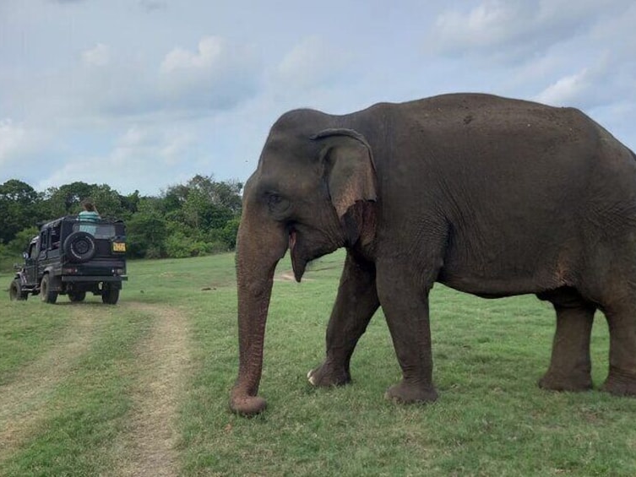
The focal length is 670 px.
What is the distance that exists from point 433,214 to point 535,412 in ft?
6.15

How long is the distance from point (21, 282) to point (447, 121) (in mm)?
18553

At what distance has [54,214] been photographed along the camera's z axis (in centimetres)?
6443

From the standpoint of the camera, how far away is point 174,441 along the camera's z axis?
534 centimetres

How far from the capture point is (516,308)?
12981 mm

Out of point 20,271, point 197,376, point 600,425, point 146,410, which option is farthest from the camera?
point 20,271

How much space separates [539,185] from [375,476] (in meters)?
2.95

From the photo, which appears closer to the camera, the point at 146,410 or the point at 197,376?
the point at 146,410

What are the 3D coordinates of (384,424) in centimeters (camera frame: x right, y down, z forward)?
(53, 148, 531)

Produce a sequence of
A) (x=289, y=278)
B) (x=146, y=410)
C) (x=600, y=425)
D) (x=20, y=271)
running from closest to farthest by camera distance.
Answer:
(x=600, y=425), (x=146, y=410), (x=20, y=271), (x=289, y=278)

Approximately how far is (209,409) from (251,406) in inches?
20.5

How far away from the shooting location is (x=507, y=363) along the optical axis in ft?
25.1

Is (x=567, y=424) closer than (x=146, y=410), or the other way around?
(x=567, y=424)

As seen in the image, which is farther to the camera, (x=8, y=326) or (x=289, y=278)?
(x=289, y=278)

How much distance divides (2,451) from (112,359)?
400 cm

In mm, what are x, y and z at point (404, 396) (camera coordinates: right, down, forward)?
(753, 1380, 5839)

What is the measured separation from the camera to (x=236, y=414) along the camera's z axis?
570 centimetres

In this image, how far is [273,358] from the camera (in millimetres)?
8449

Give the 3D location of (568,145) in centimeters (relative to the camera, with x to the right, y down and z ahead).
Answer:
(220, -82, 586)

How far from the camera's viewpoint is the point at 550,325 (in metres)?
10.8

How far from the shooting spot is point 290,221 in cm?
600

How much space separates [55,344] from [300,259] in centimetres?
668

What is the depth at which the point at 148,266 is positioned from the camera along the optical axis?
4317cm
